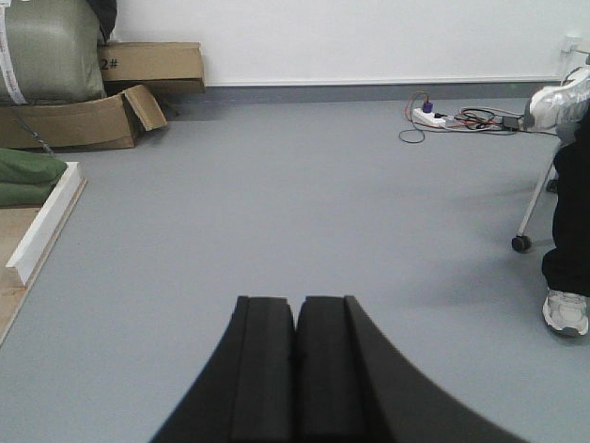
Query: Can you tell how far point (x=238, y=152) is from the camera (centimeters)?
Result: 221.8 centimeters
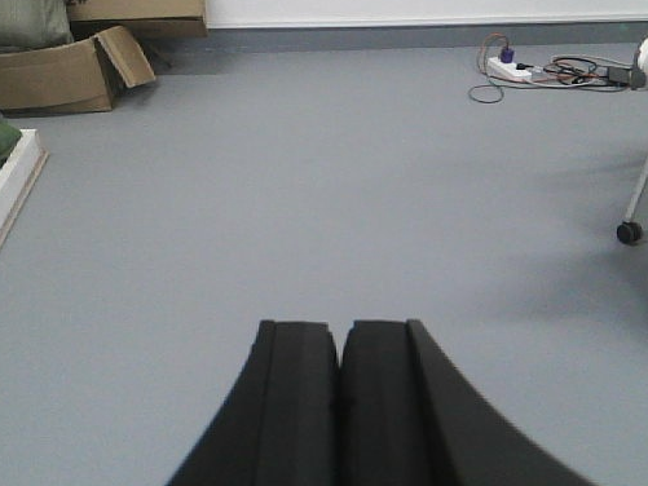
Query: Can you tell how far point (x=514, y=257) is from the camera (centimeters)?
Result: 162.9 centimeters
